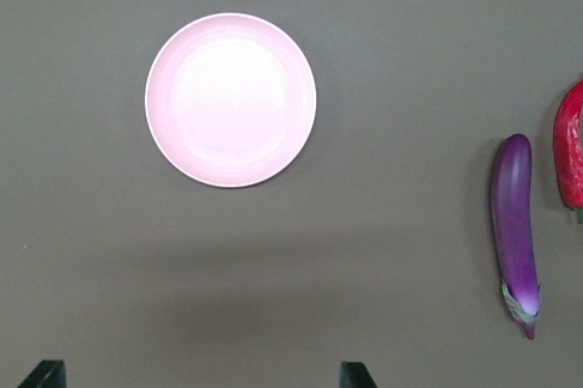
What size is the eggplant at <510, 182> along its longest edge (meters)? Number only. 0.226
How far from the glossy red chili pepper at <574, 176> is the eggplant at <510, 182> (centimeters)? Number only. 8.0
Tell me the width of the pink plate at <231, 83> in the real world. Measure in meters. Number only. 0.193
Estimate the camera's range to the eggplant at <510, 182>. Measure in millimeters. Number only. 528
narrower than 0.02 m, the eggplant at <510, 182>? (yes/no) No
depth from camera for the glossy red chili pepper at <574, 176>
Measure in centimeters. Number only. 53.6
